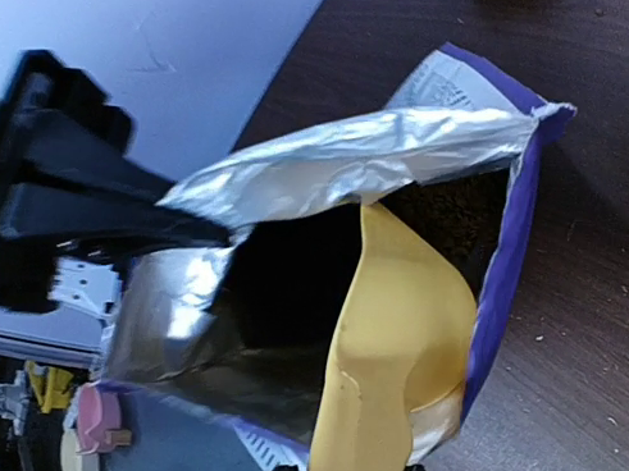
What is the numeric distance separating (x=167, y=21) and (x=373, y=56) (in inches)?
11.63

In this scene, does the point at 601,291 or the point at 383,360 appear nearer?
the point at 383,360

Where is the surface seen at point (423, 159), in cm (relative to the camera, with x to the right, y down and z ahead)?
(3.3, -2.4, 13.0)

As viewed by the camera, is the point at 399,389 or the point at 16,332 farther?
the point at 16,332

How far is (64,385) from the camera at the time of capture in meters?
0.810

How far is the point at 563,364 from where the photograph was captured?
0.275 m

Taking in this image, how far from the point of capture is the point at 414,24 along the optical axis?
0.472 m

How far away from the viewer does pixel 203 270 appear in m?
0.189

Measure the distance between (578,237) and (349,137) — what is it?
0.840 ft

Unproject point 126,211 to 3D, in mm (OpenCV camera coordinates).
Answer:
(-61, -8, 133)

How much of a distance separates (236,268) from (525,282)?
0.234 m

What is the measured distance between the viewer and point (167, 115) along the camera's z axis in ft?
1.980

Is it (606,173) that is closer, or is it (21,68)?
(21,68)

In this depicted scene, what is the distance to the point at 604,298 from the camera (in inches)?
10.52

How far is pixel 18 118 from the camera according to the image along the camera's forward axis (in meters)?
0.133

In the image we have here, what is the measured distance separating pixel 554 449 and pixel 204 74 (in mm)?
629

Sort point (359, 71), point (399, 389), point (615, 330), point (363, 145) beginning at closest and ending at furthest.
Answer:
1. point (399, 389)
2. point (363, 145)
3. point (615, 330)
4. point (359, 71)

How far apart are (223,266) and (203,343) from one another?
4.7 cm

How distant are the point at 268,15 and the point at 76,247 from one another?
57.6 cm

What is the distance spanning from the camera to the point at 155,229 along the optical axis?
13.5 centimetres

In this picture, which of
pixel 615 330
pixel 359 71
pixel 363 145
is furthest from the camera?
pixel 359 71

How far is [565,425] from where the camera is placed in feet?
0.849

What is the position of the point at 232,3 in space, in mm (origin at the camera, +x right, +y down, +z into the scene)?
(-126, -345, 578)
